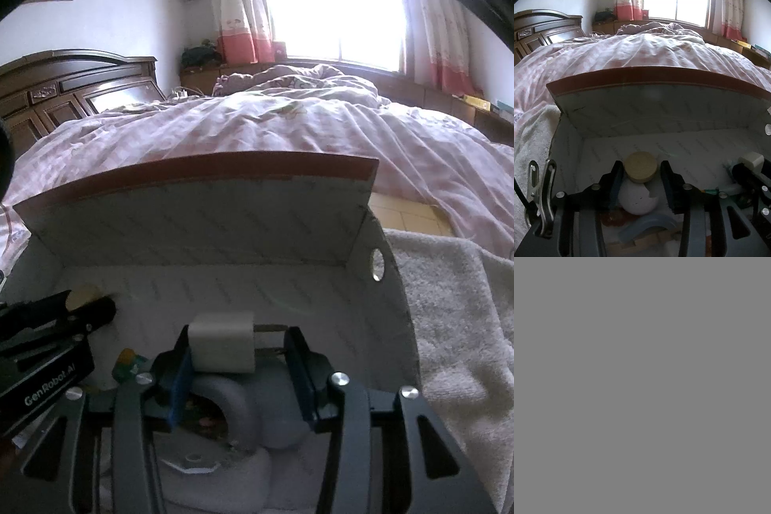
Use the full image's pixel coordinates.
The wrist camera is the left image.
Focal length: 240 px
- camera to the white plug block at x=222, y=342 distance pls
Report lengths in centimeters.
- 9.8 centimeters
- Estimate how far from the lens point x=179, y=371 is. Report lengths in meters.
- 0.080 meters
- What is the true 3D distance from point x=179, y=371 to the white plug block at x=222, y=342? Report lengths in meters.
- 0.024 meters
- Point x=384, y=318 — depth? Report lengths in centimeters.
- 10.8 centimeters
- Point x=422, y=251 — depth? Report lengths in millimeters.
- 174 millimeters
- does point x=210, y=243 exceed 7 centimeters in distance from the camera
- yes
